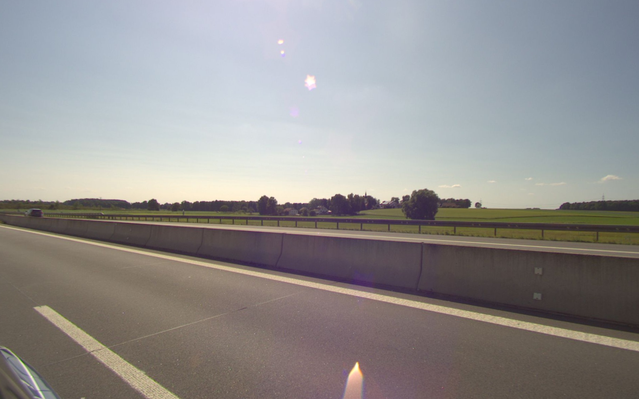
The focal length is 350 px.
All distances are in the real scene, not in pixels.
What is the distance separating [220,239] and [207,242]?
0.66 m

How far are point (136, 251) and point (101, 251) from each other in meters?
1.28

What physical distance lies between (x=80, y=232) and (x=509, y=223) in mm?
21460

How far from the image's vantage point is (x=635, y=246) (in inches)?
530

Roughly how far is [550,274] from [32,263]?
458 inches

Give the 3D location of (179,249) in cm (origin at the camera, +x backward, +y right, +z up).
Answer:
(-1110, -448, -157)

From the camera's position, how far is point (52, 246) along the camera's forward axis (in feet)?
44.1

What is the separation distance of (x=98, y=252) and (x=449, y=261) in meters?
10.9

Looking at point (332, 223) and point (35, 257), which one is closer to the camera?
point (35, 257)

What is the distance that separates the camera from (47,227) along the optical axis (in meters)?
22.2

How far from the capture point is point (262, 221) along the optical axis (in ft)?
94.5

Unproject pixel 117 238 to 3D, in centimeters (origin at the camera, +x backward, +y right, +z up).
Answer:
(-1454, -851, -160)

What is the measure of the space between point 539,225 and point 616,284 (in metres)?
13.6

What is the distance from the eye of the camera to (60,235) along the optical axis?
1931 cm

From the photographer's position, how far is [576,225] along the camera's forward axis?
15.6 metres

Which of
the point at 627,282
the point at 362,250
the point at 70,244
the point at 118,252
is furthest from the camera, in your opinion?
the point at 70,244

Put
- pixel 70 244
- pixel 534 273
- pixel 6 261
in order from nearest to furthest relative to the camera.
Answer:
pixel 534 273 < pixel 6 261 < pixel 70 244

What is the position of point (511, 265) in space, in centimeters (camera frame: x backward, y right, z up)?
(-529, 283, -95)

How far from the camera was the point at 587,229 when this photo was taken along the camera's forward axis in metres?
15.4

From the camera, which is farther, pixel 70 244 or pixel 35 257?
pixel 70 244

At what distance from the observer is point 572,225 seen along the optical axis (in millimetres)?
15742

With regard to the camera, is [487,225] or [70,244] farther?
[487,225]

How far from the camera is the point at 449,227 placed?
19.0 meters
